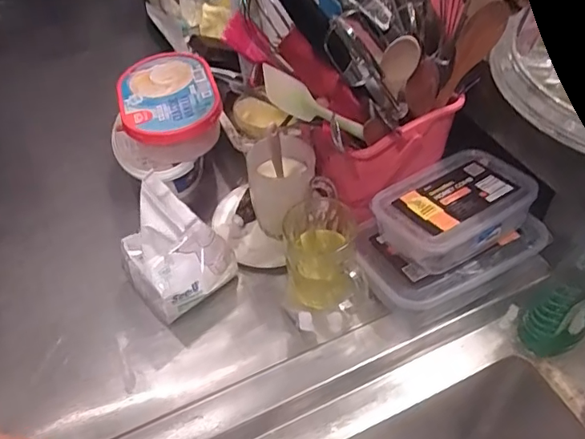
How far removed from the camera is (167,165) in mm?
655

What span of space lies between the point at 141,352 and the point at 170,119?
0.289 m

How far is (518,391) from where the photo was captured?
0.709 meters

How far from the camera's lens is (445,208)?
54.1cm

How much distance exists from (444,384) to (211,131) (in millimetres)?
403

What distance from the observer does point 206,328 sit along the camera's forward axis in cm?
58.0

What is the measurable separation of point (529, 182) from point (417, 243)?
0.484ft

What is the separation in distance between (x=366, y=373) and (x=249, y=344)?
5.10 inches

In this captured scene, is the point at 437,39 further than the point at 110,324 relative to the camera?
No

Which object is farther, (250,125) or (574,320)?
(250,125)

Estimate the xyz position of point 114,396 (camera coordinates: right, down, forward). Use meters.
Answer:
(-0.185, 0.184, 0.530)

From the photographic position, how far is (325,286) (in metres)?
0.574

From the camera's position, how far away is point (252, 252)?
64.8 centimetres

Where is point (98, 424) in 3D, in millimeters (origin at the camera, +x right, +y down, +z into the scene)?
(-192, 203, 505)

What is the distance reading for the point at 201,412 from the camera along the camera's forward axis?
0.507 m

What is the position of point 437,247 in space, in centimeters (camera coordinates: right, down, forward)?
(14.2, 2.8, 50.0)

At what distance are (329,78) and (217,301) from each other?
0.934 ft

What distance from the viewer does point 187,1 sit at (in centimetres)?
93.2

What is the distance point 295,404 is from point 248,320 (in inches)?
4.39

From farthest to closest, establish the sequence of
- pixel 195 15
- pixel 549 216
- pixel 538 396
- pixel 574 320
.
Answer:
pixel 195 15
pixel 538 396
pixel 549 216
pixel 574 320

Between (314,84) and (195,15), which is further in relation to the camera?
(195,15)

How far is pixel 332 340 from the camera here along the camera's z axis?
0.550m

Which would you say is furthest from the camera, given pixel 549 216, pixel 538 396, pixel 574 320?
pixel 538 396
